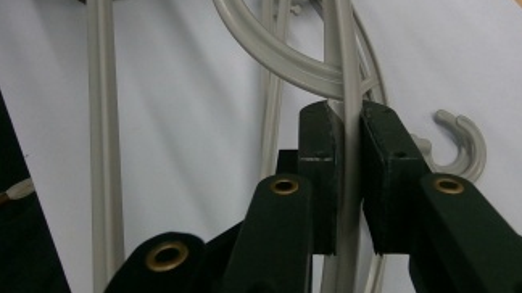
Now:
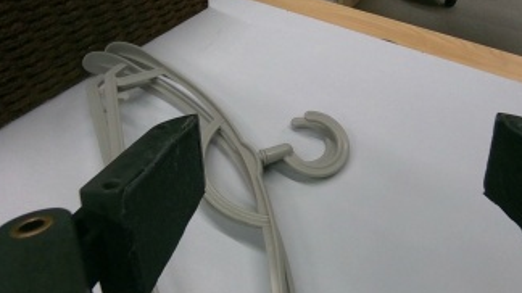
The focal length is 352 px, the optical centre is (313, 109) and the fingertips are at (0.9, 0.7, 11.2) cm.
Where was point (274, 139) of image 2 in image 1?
[414, 122]
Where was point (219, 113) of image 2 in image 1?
[377, 73]
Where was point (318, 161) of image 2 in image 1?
[447, 168]
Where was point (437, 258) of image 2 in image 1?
out of view
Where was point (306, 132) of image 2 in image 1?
[446, 131]
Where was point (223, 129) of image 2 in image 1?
[373, 92]
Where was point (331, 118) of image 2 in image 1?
[479, 132]
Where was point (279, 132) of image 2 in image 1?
[420, 117]
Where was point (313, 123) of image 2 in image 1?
[459, 126]
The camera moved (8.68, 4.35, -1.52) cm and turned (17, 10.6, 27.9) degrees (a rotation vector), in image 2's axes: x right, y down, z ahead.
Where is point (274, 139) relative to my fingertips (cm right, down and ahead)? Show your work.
Same point in image 1: (414, 122)
Lens distortion: small
Without the rotation = (414, 122) rotated by (-17, -10.6, -27.9) degrees = (370, 190)
Disparity in x = 370 − 274 = 96 px
Pixels from centre = 370 − 313 = 57 px
Depth = (focal length × move right − pixels from centre × move ahead) ÷ disparity = (352 × 8.68 − 57 × (-1.52)) ÷ 96 = (3055.36 − (-86.64)) ÷ 96 = 3142 ÷ 96 = 32.7 cm
Right of the camera = (x − centre x) × depth ÷ focal length = (274 − 313) × 32.7 ÷ 352 = -3.6 cm
Down from the camera = (y − centre y) × depth ÷ focal length = (139 − 109) × 32.7 ÷ 352 = 2.8 cm
From the fingertips = (right, down, depth) − fingertips = (-3.6, 2.8, 32.7) − (0.9, 0.7, 11.2) = (-4.5, 2.1, 21.5) cm
Between the fingers? no
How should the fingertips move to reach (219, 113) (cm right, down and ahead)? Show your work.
Same point in image 1: (377, 73)
Lens distortion: small
Without the rotation = (377, 73) rotated by (-17, -10.6, -27.9) degrees = (314, 164)
Disparity in x = 314 − 219 = 95 px
Pixels from centre = 314 − 313 = 1 px
Depth = (focal length × move right − pixels from centre × move ahead) ÷ disparity = (352 × 8.68 − 1 × (-1.52)) ÷ 95 = (3055.36 − (-1.52)) ÷ 95 = 3056.88 ÷ 95 = 32.2 cm
Right of the camera = (x − centre x) × depth ÷ focal length = (219 − 313) × 32.2 ÷ 352 = -8.6 cm
Down from the camera = (y − centre y) × depth ÷ focal length = (113 − 109) × 32.2 ÷ 352 = 0.4 cm
From the fingertips = (right, down, depth) − fingertips = (-8.6, 0.4, 32.2) − (0.9, 0.7, 11.2) = (-9.5, -0.3, 21.0) cm
Between the fingers? no
